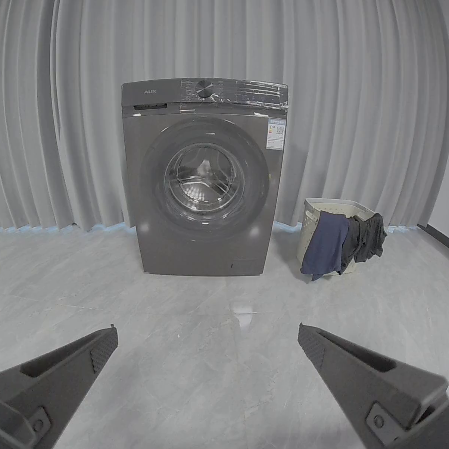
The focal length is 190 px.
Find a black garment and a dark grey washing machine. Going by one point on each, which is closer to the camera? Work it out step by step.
Black garment: pixel (367, 235), depth ≈ 76.0 cm
Dark grey washing machine: pixel (202, 142), depth ≈ 65.4 cm
Comparison: 65.4 < 76.0
Answer: dark grey washing machine
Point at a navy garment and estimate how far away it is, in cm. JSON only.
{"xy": [322, 259], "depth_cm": 79.1}
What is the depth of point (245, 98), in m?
0.569
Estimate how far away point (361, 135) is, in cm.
107.5
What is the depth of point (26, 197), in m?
1.216
